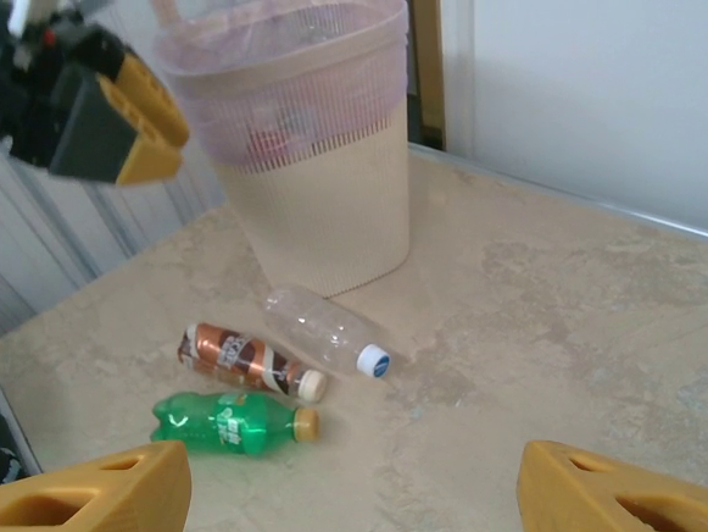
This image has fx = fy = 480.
Input: Along the gripper's pointing direction, how far is the fingertip plane from the green bottle?
(A) 10.5in
(B) 22.6in
(C) 105.4in
(D) 48.8in
Output: A
Input: Along the gripper's pointing direction, how far is the fingertip plane from the bin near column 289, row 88?
(A) 16.3in
(B) 8.8in
Output: A
Input: how far sideways is the bin from the tool tip
(A) right by 2.5in
(B) left by 2.5in
Output: B
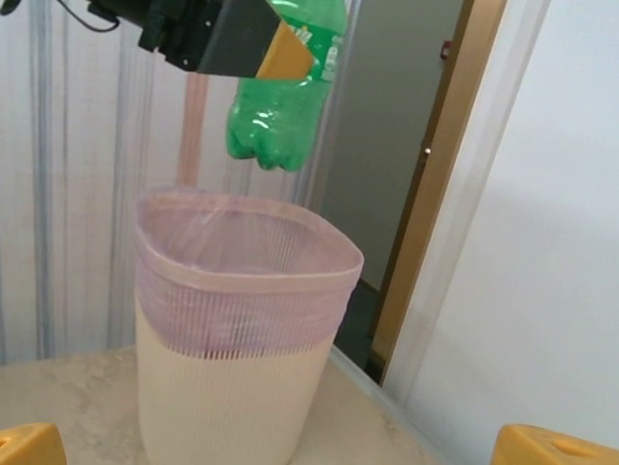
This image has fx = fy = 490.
Input: Along the gripper's pointing direction, how far is the fingertip plane from the bottle near column 272, row 121?
(A) 10.7in
(B) 16.7in
Output: A
Input: how far sideways is the bottle near column 272, row 121 from the tool tip
Output: left by 0.2in
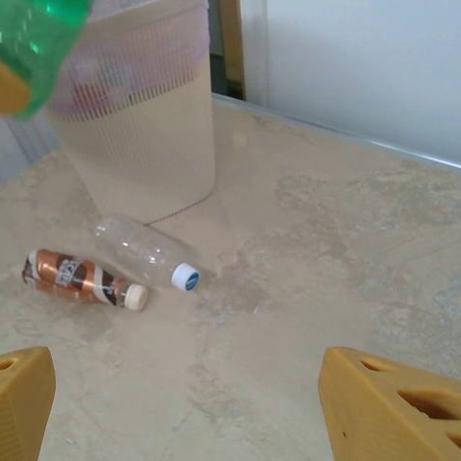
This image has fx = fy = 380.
Input: Along the gripper's pointing direction, how far is the fingertip plane from the green bottle?
(A) 2.1in
(B) 12.9in
(C) 7.0in
(D) 3.8in
Output: C
Input: how far sideways is the green bottle from the tool tip
(A) left by 3.6in
(B) right by 3.6in
Output: A
